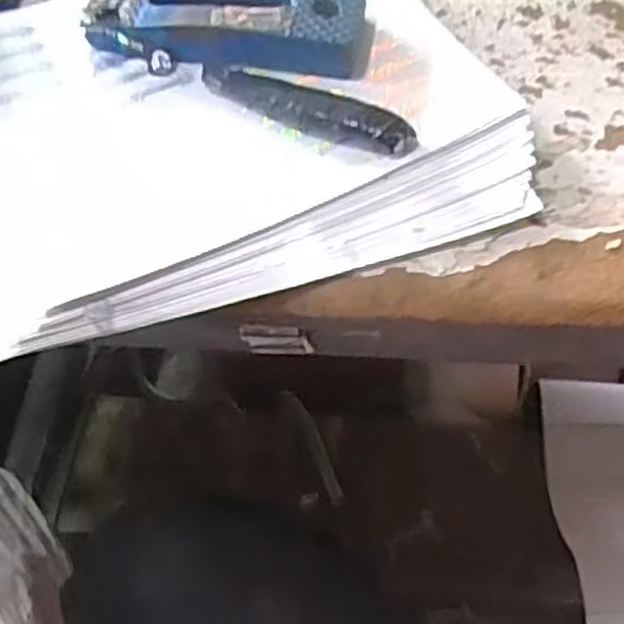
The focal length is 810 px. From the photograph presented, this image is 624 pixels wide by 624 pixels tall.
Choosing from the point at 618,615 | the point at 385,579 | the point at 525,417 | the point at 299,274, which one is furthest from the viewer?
the point at 525,417

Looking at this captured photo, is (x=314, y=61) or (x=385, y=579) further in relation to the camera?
(x=385, y=579)

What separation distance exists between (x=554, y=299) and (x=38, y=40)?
296 mm

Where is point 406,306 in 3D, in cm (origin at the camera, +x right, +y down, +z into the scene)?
(4.1, -0.2, 34.5)

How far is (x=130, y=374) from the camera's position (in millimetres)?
1082

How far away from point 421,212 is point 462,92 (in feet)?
0.23

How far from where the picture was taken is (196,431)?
3.171 feet

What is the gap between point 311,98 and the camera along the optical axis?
1.272 feet

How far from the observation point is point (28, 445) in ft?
2.91

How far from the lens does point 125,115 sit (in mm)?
403

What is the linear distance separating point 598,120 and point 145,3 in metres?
0.23

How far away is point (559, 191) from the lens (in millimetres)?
368

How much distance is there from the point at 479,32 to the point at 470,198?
129 mm

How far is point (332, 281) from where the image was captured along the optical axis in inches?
13.76

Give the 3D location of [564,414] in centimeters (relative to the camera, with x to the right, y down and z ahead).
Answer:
(28.2, 11.4, 88.2)

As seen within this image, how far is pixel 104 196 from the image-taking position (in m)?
0.38

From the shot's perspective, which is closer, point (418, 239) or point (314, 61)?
point (418, 239)

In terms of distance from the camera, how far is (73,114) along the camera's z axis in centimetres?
40.7

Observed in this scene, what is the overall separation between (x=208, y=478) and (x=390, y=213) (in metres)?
0.64

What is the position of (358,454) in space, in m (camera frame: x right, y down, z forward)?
(0.053, 0.162, 0.912)

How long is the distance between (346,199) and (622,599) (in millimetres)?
597

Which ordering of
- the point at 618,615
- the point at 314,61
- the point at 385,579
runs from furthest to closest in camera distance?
the point at 385,579 > the point at 618,615 > the point at 314,61

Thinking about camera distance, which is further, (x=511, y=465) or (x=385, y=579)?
(x=511, y=465)
